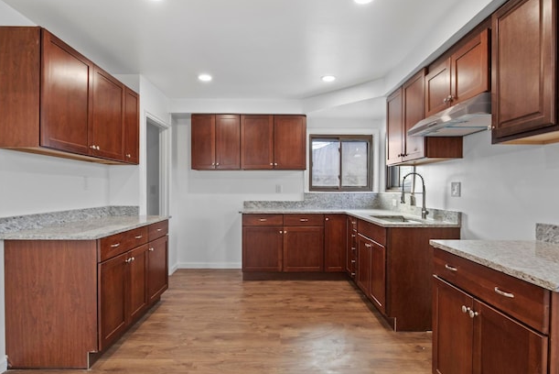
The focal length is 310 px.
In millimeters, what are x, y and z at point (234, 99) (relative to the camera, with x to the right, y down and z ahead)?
(-610, -1190, 4308)

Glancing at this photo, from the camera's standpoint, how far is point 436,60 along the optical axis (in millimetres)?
2469

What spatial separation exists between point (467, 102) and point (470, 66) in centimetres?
35

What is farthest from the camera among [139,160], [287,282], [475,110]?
[287,282]

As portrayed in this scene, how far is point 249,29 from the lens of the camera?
2.40 meters

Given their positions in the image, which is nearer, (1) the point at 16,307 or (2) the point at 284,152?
(1) the point at 16,307

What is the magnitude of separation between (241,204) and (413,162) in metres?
2.49

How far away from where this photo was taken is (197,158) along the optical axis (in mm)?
4317

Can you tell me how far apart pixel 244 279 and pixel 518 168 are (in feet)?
10.4

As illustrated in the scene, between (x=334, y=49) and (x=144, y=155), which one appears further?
(x=144, y=155)

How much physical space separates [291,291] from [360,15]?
2.84 m

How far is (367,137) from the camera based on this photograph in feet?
15.7

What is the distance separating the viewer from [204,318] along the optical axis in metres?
2.88

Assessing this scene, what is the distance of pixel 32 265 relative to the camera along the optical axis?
80.7 inches

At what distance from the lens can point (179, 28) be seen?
2.39m

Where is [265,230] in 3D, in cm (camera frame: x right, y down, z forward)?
(-18, 56, 404)

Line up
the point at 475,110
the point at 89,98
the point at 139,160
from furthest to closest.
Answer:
1. the point at 139,160
2. the point at 89,98
3. the point at 475,110

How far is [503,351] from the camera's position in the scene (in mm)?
1265

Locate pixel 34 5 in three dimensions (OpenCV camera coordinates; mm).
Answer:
(-1631, -1201, 2123)

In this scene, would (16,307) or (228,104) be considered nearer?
(16,307)

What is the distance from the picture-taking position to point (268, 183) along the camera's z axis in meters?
4.64

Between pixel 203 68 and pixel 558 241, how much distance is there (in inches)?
123

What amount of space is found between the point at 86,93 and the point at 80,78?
127mm
